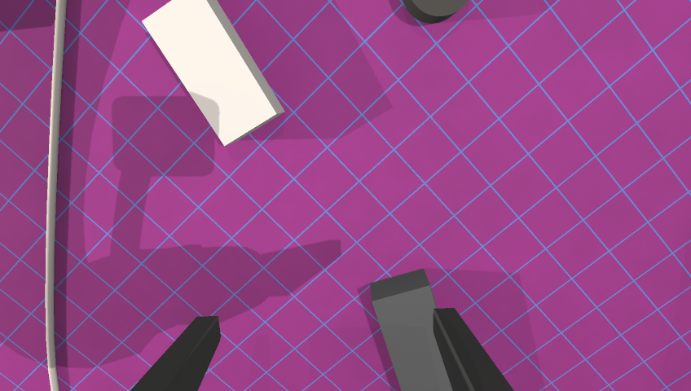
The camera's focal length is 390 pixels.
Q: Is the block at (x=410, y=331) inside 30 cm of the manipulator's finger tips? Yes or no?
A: Yes.
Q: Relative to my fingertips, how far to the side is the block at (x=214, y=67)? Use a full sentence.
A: Centering the tool tip on the block at (x=214, y=67) calls for a sideways translation of 6.2 cm to the left.
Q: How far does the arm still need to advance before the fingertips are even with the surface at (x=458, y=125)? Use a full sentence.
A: The approach-axis offset between the TCP and the surface at (x=458, y=125) is 11.5 cm.
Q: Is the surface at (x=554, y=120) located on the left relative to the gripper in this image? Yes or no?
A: No.
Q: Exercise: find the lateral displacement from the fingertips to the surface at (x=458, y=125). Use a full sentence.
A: I need to move sideways to line up with the surface at (x=458, y=125), and the move is 7.7 cm to the right.
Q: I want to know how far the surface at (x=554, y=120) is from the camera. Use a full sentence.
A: The camera is separated from the surface at (x=554, y=120) by 23.7 cm.
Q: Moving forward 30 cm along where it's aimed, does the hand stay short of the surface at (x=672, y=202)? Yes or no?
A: No.
